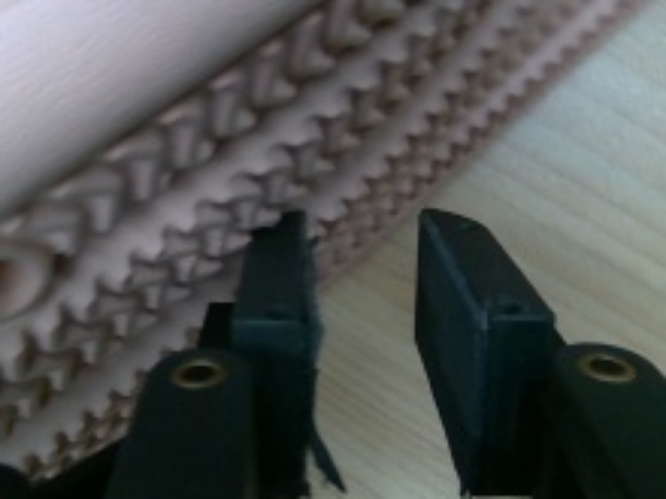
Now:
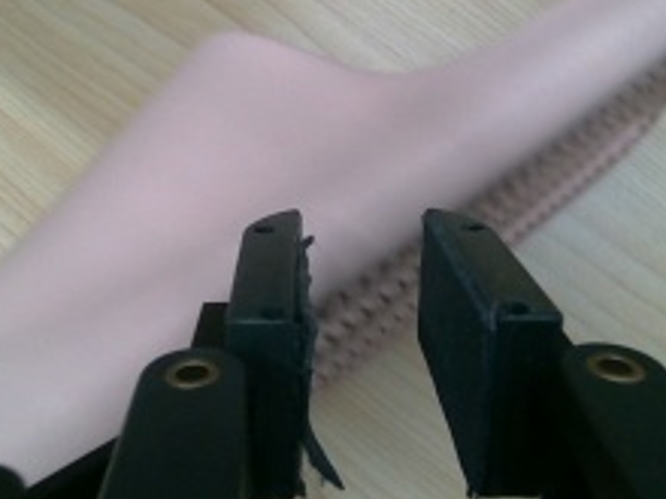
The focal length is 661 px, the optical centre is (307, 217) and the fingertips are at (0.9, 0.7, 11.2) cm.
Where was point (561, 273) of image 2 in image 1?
[602, 146]
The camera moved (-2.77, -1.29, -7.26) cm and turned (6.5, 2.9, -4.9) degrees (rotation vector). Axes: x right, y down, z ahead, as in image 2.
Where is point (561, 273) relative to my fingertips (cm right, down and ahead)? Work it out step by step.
In image 1: (602, 146)
Lens distortion: small
Without the rotation = (602, 146) rotated by (-6.5, -2.9, 4.9) degrees = (563, 245)
Shift in y = 245 − 273 = -28 px
Pixels from centre = 245 − 217 = 28 px
Depth = (focal length × move down − pixels from centre × move ahead) / shift = (661 × (-1.29) − 28 × (-7.26)) / (-28) = (-852.69 − (-203.28)) / (-28) = -649.41 / (-28) = 23.2 cm
Right of the camera = (x − centre x) × depth / focal length = (561 − 307) × 23.2 / 661 = 8.9 cm
Down from the camera = (y − centre y) × depth / focal length = (273 − 217) × 23.2 / 661 = 2.0 cm
From the fingertips = (right, down, depth) − fingertips = (8.9, 2.0, 23.2) − (0.9, 0.7, 11.2) = (8.0, 1.3, 12.0) cm
Is that point where the fingertips would close? no
